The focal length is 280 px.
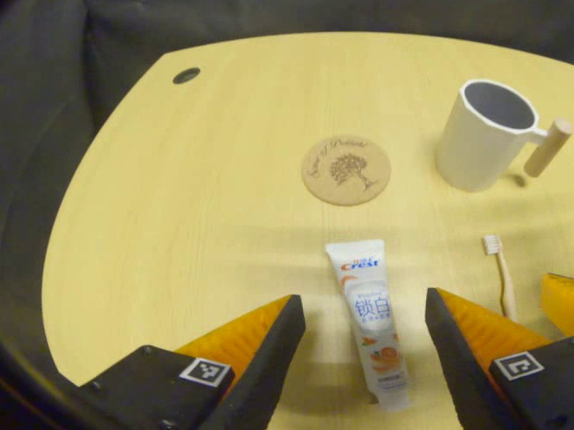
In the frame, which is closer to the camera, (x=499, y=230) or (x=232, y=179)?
(x=499, y=230)

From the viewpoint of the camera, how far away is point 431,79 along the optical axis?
36.1 cm

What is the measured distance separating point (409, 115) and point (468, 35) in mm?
452

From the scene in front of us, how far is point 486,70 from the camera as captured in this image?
1.167 ft

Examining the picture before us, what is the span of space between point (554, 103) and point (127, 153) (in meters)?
0.757

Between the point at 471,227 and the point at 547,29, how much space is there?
0.732 meters

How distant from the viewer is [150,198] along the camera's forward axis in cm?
33.2

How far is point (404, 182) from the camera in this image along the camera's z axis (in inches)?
11.11

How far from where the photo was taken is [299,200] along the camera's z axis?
294 millimetres

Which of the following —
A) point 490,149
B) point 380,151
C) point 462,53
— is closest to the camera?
point 490,149

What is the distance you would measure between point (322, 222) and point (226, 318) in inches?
5.76

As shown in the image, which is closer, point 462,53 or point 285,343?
point 285,343

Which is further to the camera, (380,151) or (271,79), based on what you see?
(271,79)

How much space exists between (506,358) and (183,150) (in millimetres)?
402

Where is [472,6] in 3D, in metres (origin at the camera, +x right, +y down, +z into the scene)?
(0.395, -0.556, 0.356)

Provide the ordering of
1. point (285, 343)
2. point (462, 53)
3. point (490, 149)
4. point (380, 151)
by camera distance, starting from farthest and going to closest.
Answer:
point (462, 53)
point (380, 151)
point (490, 149)
point (285, 343)

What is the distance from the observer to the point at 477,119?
182mm

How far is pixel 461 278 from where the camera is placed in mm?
221

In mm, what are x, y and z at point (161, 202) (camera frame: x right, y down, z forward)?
(-160, -12, 325)

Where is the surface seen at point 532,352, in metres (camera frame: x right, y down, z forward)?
(0.077, 0.060, 0.055)

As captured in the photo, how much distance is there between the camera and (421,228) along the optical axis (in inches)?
9.97

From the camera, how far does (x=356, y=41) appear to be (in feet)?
1.485

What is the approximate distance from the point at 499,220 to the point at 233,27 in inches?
29.15
